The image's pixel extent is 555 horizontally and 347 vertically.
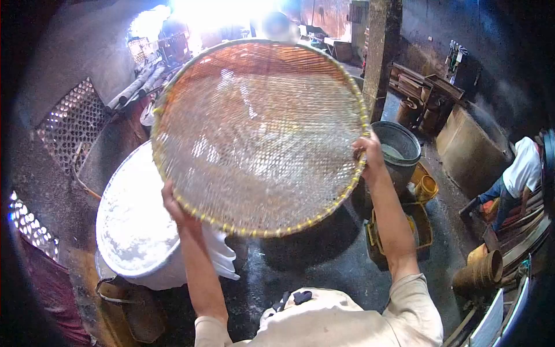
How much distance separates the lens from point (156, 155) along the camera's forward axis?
334 millimetres

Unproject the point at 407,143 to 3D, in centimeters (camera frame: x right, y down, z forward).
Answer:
(96.6, -25.3, 113.7)

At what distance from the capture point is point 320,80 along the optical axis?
46.4 cm

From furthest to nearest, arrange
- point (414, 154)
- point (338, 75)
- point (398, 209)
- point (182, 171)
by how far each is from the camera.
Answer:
1. point (414, 154)
2. point (338, 75)
3. point (182, 171)
4. point (398, 209)

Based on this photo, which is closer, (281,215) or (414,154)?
(281,215)

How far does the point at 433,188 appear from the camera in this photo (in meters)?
1.157

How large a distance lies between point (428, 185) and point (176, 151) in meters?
1.731

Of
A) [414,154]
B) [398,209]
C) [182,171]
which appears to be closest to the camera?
[398,209]

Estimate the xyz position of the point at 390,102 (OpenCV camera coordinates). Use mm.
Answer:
(2057, -1408, 2785)

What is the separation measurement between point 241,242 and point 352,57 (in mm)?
5789

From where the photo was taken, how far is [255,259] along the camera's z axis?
1.342m

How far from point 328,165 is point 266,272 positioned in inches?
46.95

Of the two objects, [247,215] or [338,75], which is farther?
[338,75]

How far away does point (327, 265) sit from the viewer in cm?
127.8

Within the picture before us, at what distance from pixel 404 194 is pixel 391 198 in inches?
48.64

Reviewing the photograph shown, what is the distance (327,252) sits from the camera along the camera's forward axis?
4.431 ft

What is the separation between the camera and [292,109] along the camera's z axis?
0.489 m

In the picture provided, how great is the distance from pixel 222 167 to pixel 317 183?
23.6 cm

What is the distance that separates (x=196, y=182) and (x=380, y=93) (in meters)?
1.225

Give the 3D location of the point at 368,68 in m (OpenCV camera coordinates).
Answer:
(0.571, -0.715, 0.939)

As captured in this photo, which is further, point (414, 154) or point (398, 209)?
point (414, 154)

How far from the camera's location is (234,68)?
1.557 ft

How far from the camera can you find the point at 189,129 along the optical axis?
43.3 centimetres
